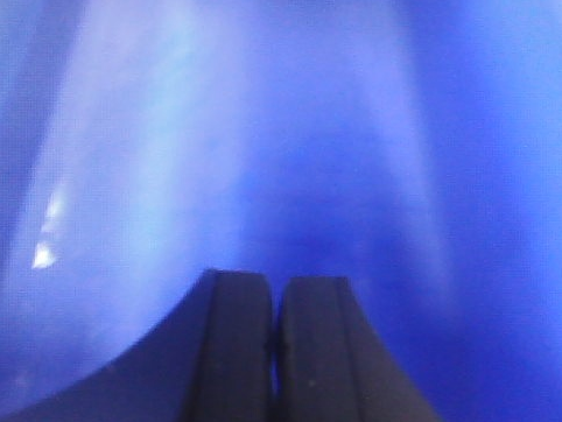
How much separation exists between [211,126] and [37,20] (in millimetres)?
168

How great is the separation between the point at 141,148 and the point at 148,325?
0.425 ft

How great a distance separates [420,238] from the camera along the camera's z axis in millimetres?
397

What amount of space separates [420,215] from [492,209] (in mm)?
76

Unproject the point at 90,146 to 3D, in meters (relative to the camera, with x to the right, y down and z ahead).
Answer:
(-0.131, -0.044, 0.392)

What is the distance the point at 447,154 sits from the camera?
399mm

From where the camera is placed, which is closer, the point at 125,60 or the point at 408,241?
the point at 408,241

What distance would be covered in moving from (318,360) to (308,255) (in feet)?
0.94

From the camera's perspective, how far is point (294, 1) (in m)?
0.52

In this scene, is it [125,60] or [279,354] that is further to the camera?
[125,60]

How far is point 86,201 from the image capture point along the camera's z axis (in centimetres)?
36.8

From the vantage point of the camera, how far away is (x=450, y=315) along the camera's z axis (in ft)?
1.21

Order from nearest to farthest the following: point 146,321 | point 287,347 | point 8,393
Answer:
point 287,347
point 8,393
point 146,321

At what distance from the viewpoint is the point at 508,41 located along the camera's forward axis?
0.33m

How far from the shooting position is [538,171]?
297mm

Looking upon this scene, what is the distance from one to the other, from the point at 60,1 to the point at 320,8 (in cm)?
22.4

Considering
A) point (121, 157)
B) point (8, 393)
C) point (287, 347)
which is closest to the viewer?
point (287, 347)

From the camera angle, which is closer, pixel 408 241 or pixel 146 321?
pixel 146 321

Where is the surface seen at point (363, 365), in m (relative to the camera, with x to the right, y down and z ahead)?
(0.012, 0.023, 0.088)

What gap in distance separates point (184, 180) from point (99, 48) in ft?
0.46

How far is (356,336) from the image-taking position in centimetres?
9.4

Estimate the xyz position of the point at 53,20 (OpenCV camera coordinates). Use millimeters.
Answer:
(-181, -152, 449)

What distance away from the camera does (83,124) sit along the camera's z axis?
1.315 ft
